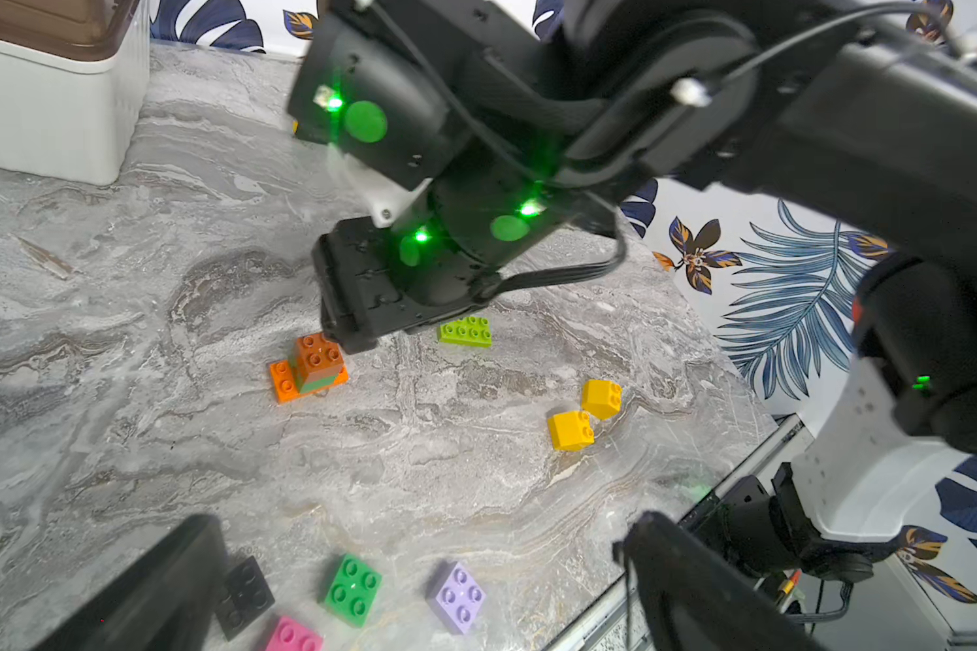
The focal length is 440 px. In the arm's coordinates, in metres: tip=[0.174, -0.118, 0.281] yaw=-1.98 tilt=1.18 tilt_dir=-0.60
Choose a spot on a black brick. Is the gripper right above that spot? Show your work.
Black brick: pixel (245, 595)
Going straight down, the gripper lands at: (258, 620)
Offset right in the picture ≈ -0.013 m
Offset up in the picture ≈ 0.011 m
Picture right, in the arm's axes = (cos(yaw), sin(yaw)) = (cos(-1.98), sin(-1.98)) = (-0.398, -0.917)
Picture up, in the arm's axes = (-sin(yaw), cos(yaw)) = (0.917, -0.398)
Move = offset right · picture right + offset up · picture up = -0.013 · (-0.398, -0.917) + 0.011 · (0.917, -0.398) = (0.015, 0.008) m
Goal = tip + move = (0.174, -0.118) + (0.015, 0.008) = (0.189, -0.110) m
Length of the move = √(0.015² + 0.008²) = 0.017 m
Lined up (within 0.02 m)? 0.017 < 0.02, so yes
